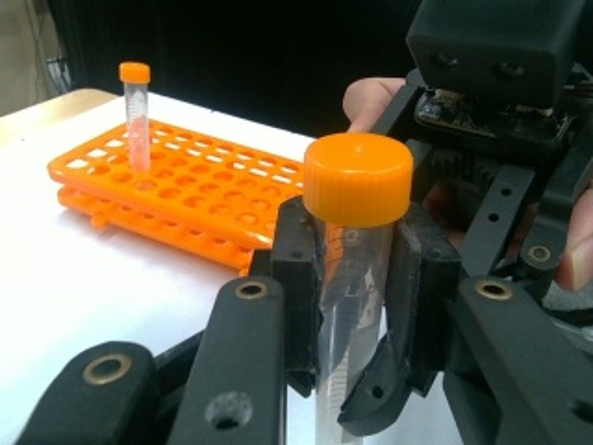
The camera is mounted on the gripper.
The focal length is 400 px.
> Teleop here, how wide is the orange cap seen at column 358, row 162 so I can set the jaws (centimetres)? Number only.
2.1
> Depth of the orange cap seen at column 358, row 162 from the viewer (centimetres)? Number only.
7.9
